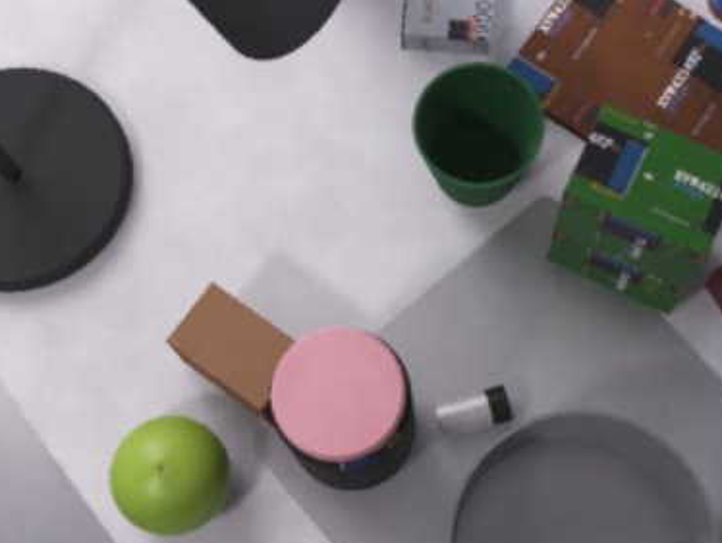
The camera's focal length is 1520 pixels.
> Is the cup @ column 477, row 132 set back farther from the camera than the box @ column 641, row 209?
Yes.
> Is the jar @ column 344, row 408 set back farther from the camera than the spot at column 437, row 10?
No.
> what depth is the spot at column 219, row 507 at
Somewhere near 101.7 cm.
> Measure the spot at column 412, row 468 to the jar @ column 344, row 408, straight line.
~15.6 cm
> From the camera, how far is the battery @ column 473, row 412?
103.7 cm or so.
